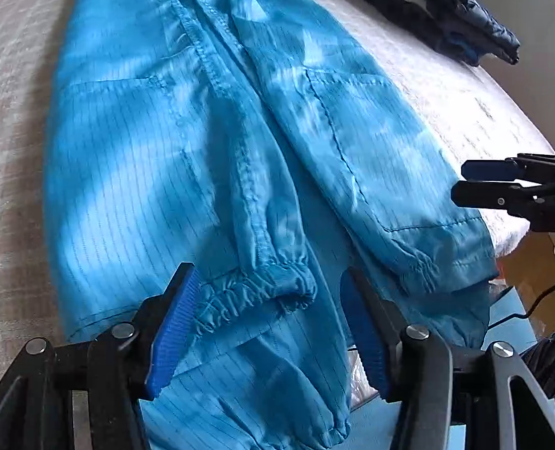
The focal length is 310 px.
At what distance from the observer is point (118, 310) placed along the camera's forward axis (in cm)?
11.7

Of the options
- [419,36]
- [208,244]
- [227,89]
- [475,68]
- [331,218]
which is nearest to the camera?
[208,244]

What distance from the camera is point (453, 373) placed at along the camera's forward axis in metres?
0.06

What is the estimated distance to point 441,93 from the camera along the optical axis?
34.6cm

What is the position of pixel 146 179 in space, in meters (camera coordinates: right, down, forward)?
(-0.070, -0.023, 0.155)

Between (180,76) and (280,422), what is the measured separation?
0.746ft

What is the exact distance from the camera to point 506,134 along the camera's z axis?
381mm

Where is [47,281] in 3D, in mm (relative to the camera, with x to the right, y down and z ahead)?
(-119, 33, 128)

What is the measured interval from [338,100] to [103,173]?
17.8 centimetres

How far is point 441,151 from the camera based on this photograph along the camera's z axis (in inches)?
9.14

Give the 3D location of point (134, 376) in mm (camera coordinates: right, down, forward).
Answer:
(-33, 37, 62)

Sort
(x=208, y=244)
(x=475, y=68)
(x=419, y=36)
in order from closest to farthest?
(x=208, y=244) → (x=419, y=36) → (x=475, y=68)

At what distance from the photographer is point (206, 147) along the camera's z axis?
18.1 cm

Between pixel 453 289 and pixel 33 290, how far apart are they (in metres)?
0.24

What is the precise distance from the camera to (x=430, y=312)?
0.527 feet

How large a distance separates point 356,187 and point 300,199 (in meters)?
0.04

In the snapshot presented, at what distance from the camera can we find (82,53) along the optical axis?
0.602ft

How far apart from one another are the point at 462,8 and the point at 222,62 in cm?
47.0

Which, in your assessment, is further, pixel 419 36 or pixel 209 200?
pixel 419 36

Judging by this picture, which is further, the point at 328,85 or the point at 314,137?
the point at 328,85

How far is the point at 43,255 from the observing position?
134mm

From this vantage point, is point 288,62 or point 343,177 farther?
point 288,62

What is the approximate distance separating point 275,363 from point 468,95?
477 millimetres
